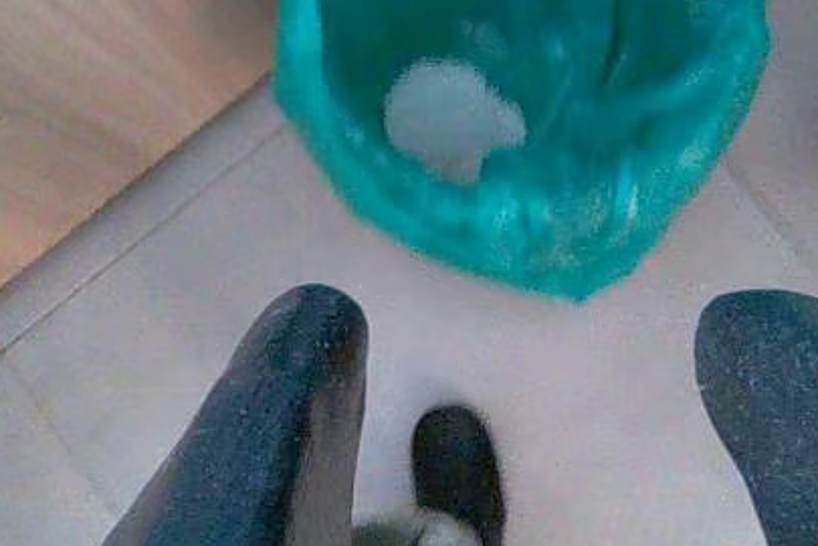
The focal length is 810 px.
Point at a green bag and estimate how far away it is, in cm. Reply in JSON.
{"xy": [520, 51], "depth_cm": 61.0}
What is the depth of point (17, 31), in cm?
45.7
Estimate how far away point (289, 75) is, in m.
0.467
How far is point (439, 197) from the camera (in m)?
0.475
